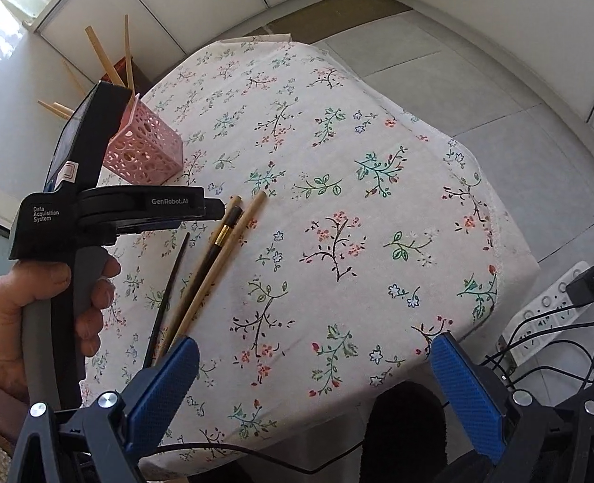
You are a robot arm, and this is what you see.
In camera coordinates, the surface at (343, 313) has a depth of 7.9 inches.
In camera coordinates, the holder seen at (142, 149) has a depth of 11.7 inches.
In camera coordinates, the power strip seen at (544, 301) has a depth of 12.3 inches.
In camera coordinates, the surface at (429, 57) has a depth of 24.0 inches.
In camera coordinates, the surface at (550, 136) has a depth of 16.2 inches.
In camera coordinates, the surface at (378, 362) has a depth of 7.1 inches.
